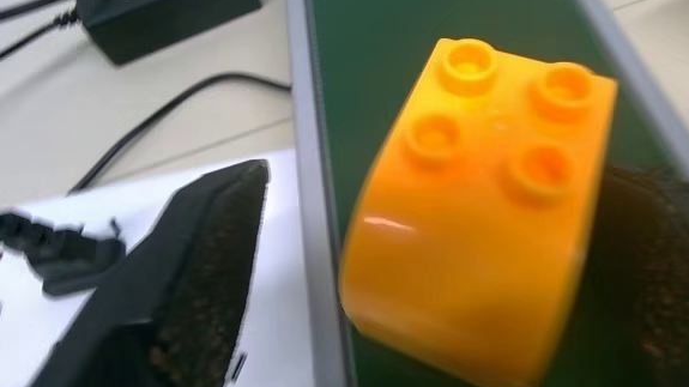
Q: What length does the orange-yellow block at (467, 240) have, in centimetres?
A: 6.2 centimetres
Q: how wide the orange-yellow block at (467, 240) is, in centimetres?
A: 3.9 centimetres
